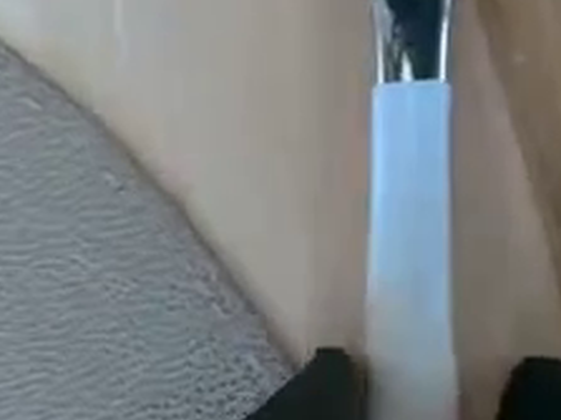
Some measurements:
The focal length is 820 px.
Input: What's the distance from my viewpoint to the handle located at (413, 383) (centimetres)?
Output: 9.1cm from the camera.
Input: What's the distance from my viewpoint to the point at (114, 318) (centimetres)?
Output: 10.2cm from the camera.
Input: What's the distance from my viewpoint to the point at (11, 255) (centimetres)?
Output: 10.6cm from the camera.
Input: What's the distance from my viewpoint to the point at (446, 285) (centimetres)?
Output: 9.0cm from the camera.
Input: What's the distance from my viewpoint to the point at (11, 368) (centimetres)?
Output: 10.7cm from the camera.
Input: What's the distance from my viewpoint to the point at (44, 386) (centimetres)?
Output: 10.6cm from the camera.
